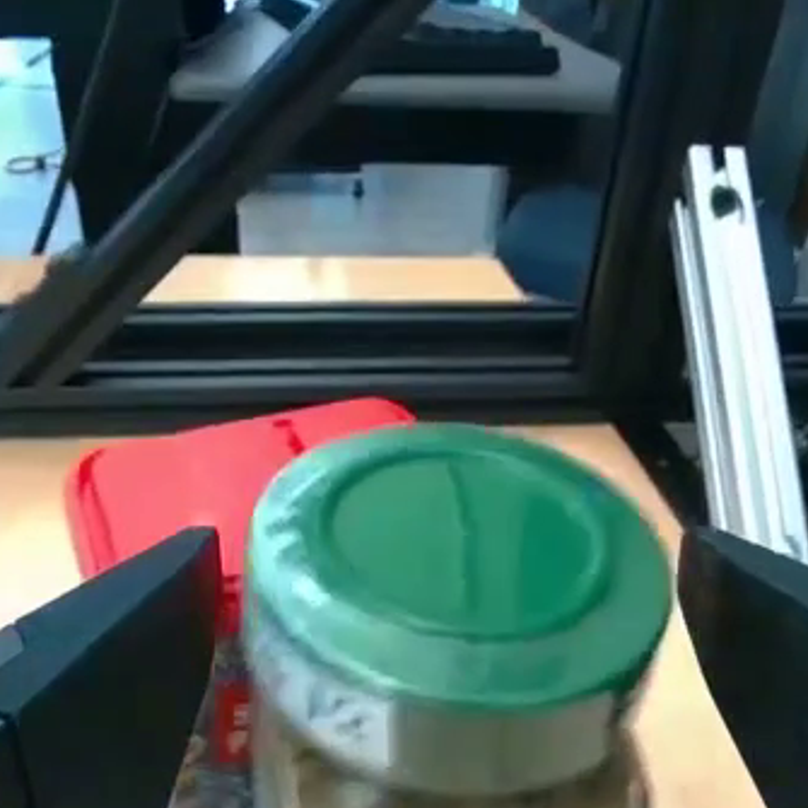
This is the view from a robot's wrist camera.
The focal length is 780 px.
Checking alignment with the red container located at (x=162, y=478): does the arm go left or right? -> left
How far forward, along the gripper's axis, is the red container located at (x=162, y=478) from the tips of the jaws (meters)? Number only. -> 0.024
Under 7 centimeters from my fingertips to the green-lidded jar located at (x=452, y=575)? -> Yes.
